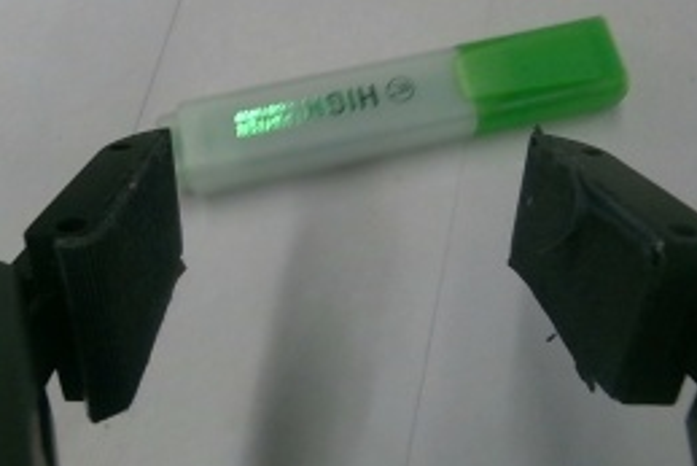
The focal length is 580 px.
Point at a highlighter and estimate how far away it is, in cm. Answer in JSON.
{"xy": [399, 106], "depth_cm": 15.2}
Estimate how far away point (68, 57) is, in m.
0.171
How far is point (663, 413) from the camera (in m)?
0.134
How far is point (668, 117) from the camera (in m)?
0.156
